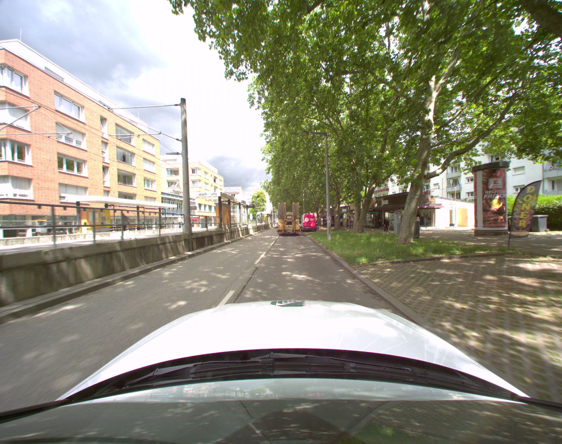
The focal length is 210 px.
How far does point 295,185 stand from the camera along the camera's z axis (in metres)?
32.7

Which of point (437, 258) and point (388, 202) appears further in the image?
point (388, 202)

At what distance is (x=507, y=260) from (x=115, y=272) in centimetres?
1117

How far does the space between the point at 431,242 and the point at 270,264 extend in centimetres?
741

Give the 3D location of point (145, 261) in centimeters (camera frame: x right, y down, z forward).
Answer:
(-457, 133, 691)

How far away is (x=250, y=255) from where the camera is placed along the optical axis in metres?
9.68

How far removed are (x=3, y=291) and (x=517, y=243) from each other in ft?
48.7

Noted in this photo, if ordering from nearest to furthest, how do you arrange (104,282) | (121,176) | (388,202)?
1. (104,282)
2. (388,202)
3. (121,176)

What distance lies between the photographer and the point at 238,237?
18.8 metres

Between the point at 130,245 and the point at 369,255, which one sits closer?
the point at 130,245

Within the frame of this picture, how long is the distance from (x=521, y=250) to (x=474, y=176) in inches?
321

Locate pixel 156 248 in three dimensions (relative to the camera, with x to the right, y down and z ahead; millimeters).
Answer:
(-4579, 989, 7488)

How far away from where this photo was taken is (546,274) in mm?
4512

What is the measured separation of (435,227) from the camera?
2150 cm

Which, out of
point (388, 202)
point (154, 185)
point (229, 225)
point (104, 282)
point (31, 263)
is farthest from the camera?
point (154, 185)

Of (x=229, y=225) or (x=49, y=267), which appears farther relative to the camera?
(x=229, y=225)

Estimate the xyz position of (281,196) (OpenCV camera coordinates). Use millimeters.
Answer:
(-482, -3747, 33259)

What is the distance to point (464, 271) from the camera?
540 centimetres

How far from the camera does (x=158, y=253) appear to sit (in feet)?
24.8

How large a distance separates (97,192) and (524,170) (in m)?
57.2

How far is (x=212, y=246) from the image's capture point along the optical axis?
12.2 meters

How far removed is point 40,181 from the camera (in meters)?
17.8

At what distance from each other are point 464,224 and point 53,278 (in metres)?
29.9
